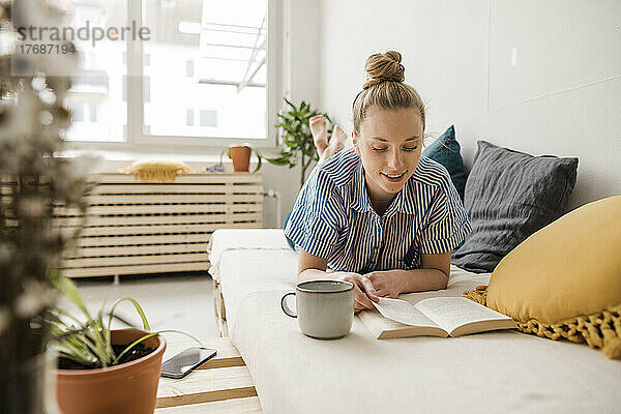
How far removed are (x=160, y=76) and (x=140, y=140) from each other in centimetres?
54

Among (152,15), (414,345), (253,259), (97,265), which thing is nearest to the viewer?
(414,345)

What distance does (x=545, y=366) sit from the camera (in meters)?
0.79

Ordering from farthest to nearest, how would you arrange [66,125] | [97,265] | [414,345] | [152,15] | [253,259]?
[152,15]
[97,265]
[253,259]
[414,345]
[66,125]

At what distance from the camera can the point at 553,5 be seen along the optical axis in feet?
5.28

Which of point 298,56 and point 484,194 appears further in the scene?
point 298,56

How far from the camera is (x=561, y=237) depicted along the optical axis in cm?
104

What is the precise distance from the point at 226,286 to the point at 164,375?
661mm

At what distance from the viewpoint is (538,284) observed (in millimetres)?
984

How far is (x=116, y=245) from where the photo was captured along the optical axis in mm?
3375

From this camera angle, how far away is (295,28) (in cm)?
411

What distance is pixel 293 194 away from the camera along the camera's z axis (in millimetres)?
4160

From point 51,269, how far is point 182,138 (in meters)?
3.80

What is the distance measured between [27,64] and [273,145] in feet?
13.1

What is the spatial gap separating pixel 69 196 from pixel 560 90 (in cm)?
159

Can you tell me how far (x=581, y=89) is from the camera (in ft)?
4.86

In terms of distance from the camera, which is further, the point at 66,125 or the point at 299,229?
the point at 299,229

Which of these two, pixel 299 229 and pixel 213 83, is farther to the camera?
pixel 213 83

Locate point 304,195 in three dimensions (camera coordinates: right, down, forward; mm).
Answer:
(-20, -42, 1755)

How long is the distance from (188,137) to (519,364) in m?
3.60

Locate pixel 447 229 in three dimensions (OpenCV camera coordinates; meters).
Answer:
(0.37, 0.06, 1.36)

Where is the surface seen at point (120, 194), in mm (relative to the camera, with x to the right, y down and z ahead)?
(-1282, -87, 3371)

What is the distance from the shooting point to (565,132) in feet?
5.10
